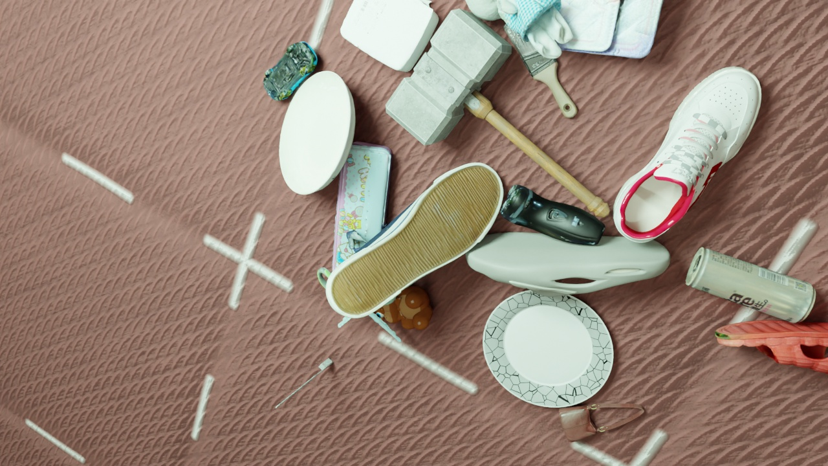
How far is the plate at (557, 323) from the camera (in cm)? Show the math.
Opposite edges: (482, 347), (613, 347)
Physical size across the line of sight ≈ 19.6 cm
Size in pixels = 613 - 482 = 131 px
Focal length ≈ 590 px
Depth = focal length · physical size / size in pixels = 590 · 19.6 / 131 = 88.3 cm
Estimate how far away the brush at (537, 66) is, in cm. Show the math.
Opposite edges: (506, 25), (577, 112)
Physical size across the line of sight ≈ 14.9 cm
Size in pixels = √((577 - 506)² + (112 - 25)²) = 112 px
Depth = focal length · physical size / size in pixels = 590 · 14.9 / 112 = 78.5 cm
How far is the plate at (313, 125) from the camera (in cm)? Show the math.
Opposite edges: (333, 71), (302, 194)
Physical size across the line of sight ≈ 18.7 cm
Size in pixels = √((333 - 302)² + (194 - 71)²) = 127 px
Depth = focal length · physical size / size in pixels = 590 · 18.7 / 127 = 86.9 cm
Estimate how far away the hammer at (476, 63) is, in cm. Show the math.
Opposite edges: (410, 75), (608, 213)
Physical size across the line of sight ≈ 32.0 cm
Size in pixels = √((608 - 410)² + (213 - 75)²) = 241 px
Depth = focal length · physical size / size in pixels = 590 · 32.0 / 241 = 78.3 cm
